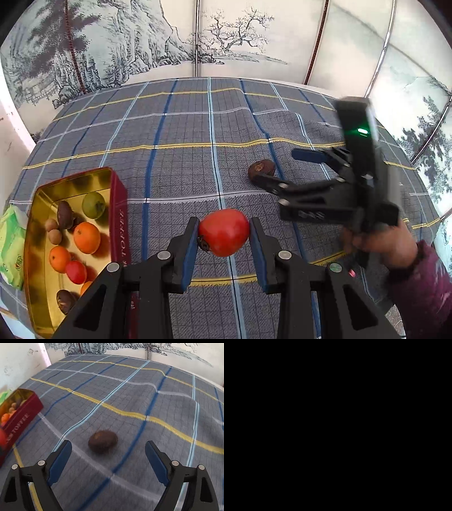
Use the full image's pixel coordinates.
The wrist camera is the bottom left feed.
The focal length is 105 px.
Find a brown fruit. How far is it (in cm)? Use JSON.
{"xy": [103, 441], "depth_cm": 13.3}
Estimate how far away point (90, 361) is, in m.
0.456
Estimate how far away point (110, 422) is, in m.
0.186
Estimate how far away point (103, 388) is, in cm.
26.7
